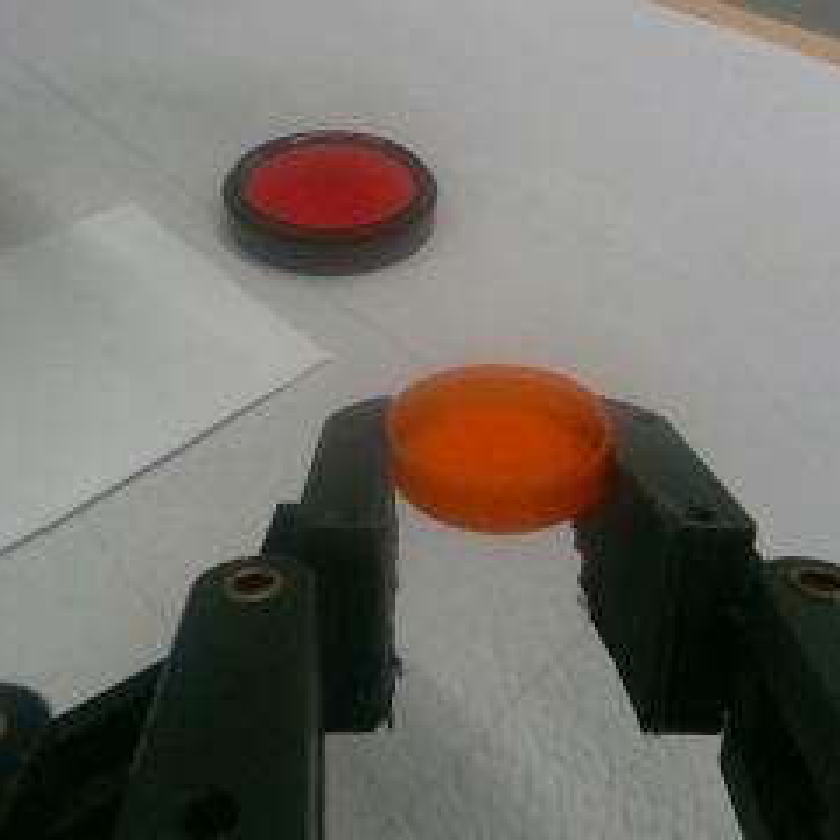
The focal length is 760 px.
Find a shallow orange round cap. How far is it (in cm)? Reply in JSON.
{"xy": [498, 428], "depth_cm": 8.7}
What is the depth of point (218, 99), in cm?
31.1
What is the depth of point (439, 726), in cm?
14.0
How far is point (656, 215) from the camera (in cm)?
26.3
